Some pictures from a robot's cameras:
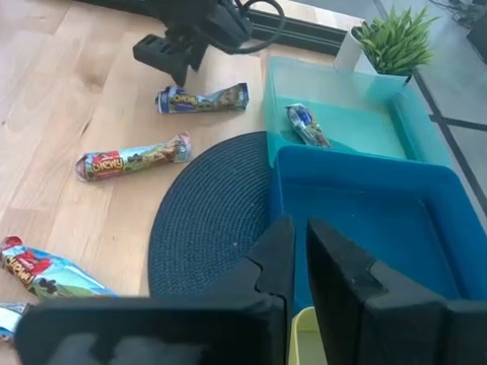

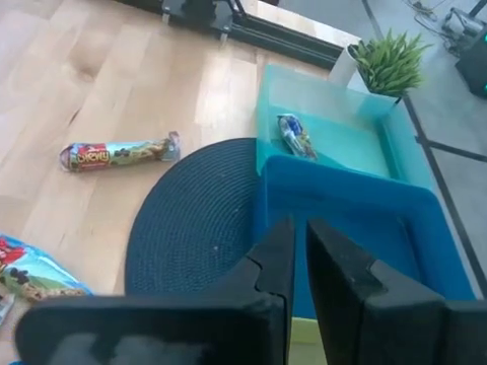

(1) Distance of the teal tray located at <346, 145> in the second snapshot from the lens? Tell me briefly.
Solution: 570 mm or so.
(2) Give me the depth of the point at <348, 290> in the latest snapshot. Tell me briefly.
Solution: Depth: 66 mm.
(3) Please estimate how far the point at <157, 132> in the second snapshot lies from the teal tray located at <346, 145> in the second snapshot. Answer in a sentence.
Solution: It comes to 321 mm.
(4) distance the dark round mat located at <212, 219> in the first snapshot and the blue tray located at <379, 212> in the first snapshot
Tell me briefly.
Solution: Estimated: 238 mm.
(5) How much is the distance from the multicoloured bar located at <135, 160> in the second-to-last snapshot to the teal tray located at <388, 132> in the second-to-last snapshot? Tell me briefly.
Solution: Roughly 427 mm.
